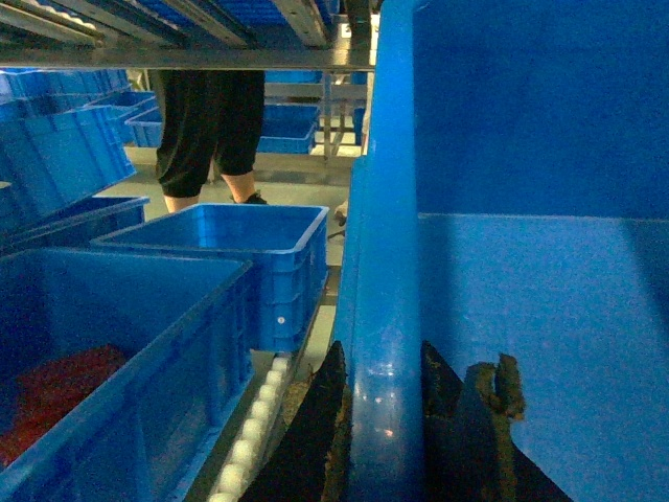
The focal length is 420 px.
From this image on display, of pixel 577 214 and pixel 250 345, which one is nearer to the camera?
pixel 577 214

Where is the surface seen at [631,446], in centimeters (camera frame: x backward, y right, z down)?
(-22.2, 15.1, 9.7)

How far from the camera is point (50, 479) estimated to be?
0.740 feet

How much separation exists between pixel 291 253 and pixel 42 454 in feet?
1.40

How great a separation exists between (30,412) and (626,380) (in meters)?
0.57

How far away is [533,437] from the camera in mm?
227

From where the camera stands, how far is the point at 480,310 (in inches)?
10.56

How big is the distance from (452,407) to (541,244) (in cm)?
25.3

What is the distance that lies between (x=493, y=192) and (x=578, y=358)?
0.12 meters

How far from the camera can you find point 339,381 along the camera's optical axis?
3.08 inches

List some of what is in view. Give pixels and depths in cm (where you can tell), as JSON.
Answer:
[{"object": "roller track", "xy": [256, 418], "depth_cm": 52.3}, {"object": "standing person", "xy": [209, 132]}]

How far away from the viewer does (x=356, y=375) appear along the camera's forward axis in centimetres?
8.8

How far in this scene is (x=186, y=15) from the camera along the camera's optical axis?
0.62m

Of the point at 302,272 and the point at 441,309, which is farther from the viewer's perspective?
the point at 302,272

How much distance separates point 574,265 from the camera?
0.28 meters

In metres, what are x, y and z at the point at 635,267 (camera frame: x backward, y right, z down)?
(-0.288, 0.198, 0.004)

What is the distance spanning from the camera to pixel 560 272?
282 millimetres
